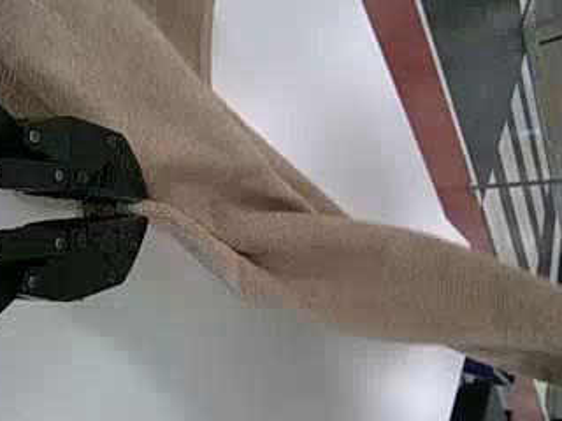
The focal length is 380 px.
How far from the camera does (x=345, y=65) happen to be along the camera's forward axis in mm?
415

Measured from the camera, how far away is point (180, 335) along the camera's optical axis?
0.249 m

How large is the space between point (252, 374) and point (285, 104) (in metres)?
0.229

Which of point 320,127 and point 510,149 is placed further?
point 510,149

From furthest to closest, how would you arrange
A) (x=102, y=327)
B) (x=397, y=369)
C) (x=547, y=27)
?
(x=547, y=27)
(x=397, y=369)
(x=102, y=327)

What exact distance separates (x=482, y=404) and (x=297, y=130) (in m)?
2.296

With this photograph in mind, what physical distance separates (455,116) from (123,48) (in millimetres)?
3301

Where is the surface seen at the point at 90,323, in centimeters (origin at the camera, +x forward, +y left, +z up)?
(20.8, 10.6, -6.3)

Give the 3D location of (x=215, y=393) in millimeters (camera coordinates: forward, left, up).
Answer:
(267, 46, -130)

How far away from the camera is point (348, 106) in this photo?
41.7cm

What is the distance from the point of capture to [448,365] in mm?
593

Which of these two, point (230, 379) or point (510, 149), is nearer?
point (230, 379)

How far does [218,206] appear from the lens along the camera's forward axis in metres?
0.253

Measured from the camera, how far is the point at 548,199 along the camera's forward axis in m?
5.994

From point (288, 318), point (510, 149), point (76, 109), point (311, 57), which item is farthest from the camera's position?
point (510, 149)

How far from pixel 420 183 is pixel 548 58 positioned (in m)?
7.574

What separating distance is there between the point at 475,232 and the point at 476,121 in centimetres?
102.2

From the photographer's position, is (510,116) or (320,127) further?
(510,116)

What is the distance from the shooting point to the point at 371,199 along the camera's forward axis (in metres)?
0.444

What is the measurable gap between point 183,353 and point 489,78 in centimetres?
447.3

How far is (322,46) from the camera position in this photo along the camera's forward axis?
1.266 feet

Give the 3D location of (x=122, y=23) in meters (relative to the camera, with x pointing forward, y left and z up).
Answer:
(0.206, 0.087, 0.103)

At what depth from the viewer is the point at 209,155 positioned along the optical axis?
235 millimetres
